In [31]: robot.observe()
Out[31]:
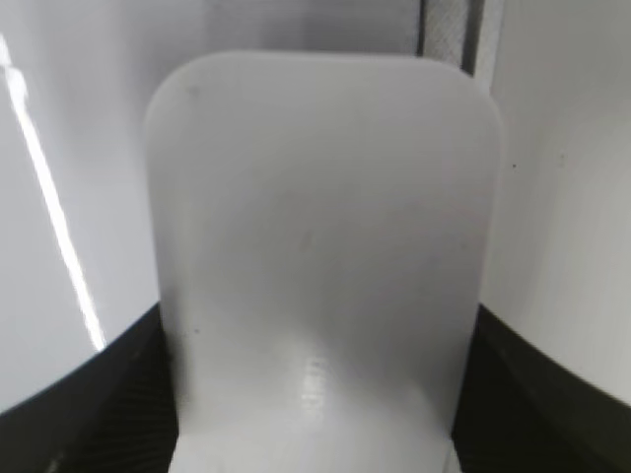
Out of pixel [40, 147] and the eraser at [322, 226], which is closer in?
The eraser at [322, 226], by the look of it.
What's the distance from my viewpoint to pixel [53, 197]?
Roughly 0.148 metres.
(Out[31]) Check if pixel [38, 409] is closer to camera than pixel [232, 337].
Yes
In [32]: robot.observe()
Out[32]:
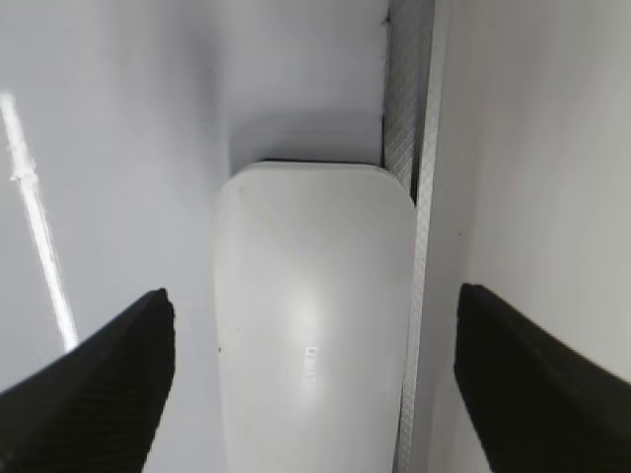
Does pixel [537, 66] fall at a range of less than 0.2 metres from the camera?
Yes
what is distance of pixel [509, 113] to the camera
It's 0.167 metres away.
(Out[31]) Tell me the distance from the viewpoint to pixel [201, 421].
0.102 metres, roughly.
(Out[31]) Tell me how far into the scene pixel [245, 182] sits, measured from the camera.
About 0.083 metres from the camera.
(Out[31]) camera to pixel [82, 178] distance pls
Roughly 0.144 metres from the viewpoint.
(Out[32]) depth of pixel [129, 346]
0.093 metres from the camera.
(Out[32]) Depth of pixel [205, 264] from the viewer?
Around 0.188 metres.
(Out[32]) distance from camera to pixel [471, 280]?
I'd say 0.193 metres.
